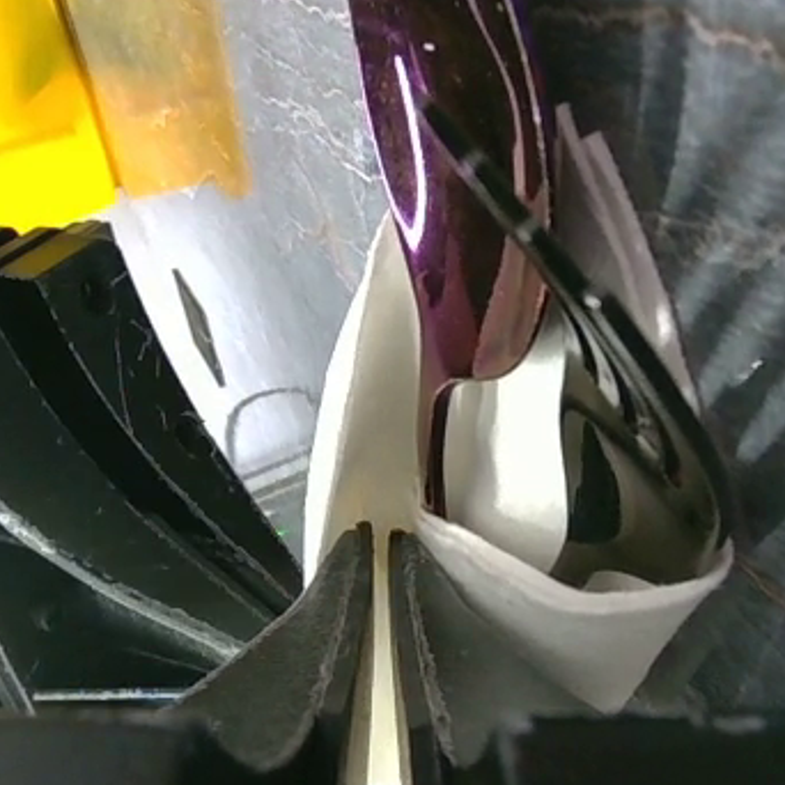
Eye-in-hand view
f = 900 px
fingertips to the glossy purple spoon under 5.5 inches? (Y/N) Y
